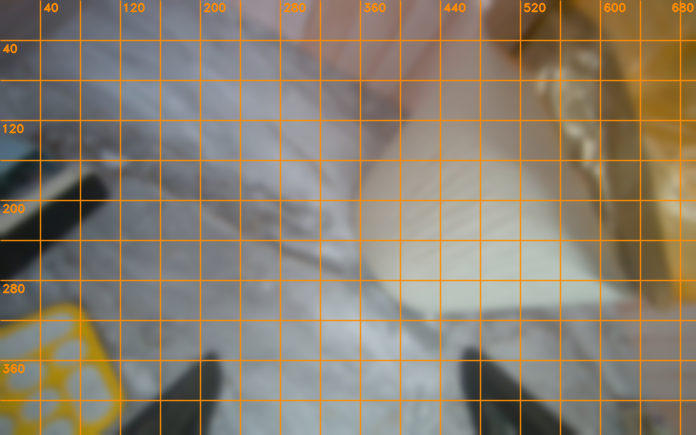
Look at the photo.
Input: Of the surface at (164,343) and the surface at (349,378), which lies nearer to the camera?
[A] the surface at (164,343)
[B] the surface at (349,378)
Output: A
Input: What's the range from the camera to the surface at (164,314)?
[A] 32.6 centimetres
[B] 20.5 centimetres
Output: B
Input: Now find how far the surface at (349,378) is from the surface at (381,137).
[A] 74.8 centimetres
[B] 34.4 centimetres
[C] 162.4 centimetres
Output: B
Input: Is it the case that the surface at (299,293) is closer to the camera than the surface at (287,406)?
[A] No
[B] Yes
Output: A
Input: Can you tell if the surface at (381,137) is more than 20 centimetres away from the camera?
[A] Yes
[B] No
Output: A
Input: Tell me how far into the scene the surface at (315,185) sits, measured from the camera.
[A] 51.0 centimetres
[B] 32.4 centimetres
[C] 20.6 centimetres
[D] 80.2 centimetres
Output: B
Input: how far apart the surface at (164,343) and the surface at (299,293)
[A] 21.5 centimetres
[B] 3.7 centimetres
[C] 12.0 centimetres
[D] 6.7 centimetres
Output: C
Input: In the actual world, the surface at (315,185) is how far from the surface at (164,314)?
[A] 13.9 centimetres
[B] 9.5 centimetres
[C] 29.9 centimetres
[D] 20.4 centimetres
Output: D
